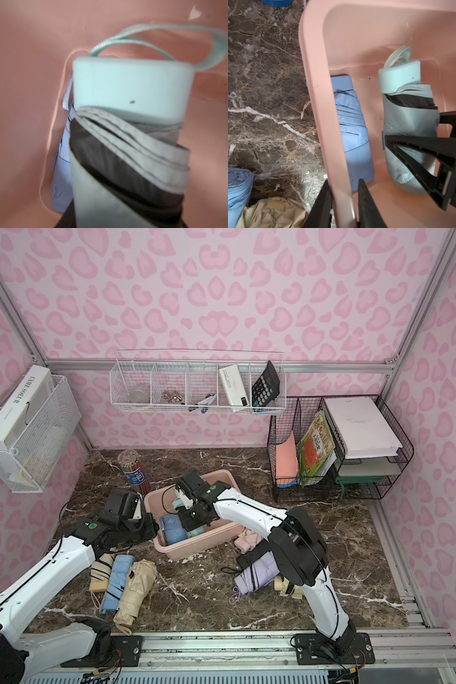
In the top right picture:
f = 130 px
right of the claw: the storage box at (313, 78)?
(A) Yes (B) No
Answer: (B)
Moving forward 1.1 inches along where it's aimed, does the hand stay short of the storage box at (313, 78)?
(A) Yes (B) No
Answer: (B)
